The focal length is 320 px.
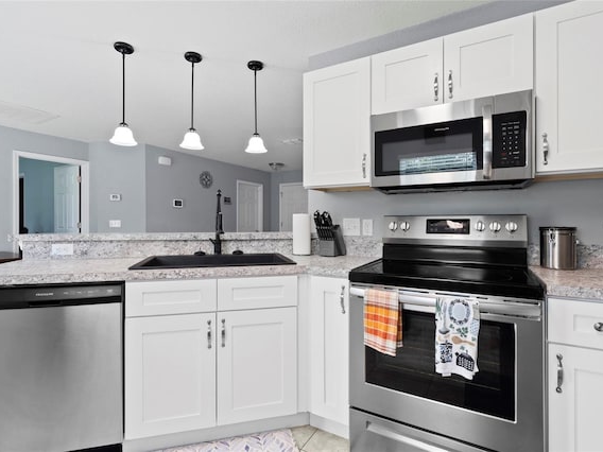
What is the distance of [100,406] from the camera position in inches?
60.9

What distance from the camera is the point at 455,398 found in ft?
4.48

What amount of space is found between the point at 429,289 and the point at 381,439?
2.55ft

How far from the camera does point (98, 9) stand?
6.18ft

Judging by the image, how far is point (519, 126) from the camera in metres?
1.51

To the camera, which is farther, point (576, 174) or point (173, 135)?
point (173, 135)

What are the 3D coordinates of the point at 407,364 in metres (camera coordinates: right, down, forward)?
(0.48, 0.63, 1.46)

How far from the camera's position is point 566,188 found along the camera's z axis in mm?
1680

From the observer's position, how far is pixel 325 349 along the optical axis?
1734mm

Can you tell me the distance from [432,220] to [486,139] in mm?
530

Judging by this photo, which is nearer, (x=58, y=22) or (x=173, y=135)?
(x=58, y=22)

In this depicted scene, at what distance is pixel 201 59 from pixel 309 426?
2649 mm

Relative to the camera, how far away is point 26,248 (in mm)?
2053

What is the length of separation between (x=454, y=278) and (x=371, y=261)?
609mm

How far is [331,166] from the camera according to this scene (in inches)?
80.2

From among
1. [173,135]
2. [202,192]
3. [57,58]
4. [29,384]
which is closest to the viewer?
[29,384]

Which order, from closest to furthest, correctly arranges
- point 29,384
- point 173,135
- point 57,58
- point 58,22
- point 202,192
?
point 29,384
point 58,22
point 57,58
point 173,135
point 202,192

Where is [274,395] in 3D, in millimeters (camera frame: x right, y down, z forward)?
(-148, 926, 1755)

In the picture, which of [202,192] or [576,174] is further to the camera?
[202,192]

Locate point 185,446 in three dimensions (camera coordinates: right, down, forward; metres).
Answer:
(-0.62, 1.17, 1.70)

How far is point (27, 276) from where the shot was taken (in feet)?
4.87

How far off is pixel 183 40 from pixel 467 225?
2211 mm

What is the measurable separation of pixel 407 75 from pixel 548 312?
136 centimetres
